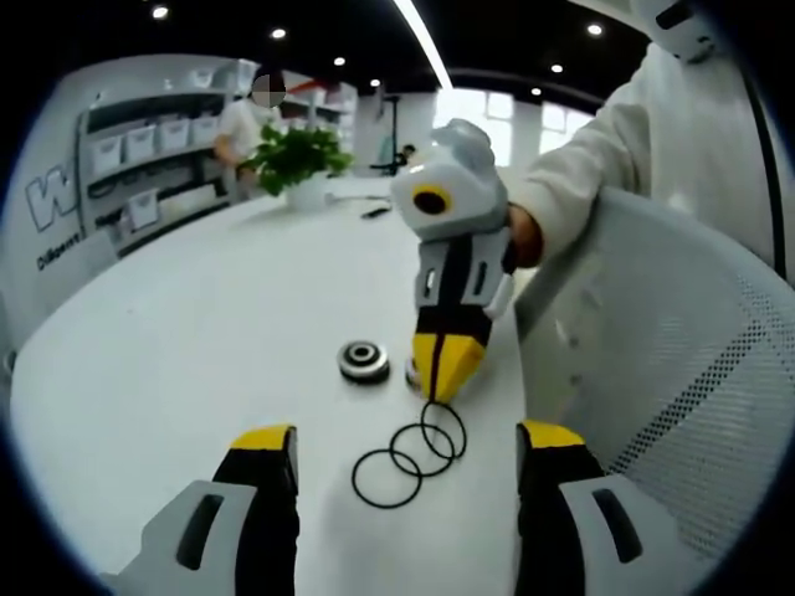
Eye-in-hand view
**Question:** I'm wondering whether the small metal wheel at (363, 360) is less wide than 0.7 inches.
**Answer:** No.

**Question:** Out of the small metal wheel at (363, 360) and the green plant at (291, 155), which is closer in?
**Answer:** Looks like the small metal wheel.

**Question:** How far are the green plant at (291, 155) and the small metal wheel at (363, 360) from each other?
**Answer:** Roughly 28.8 inches.

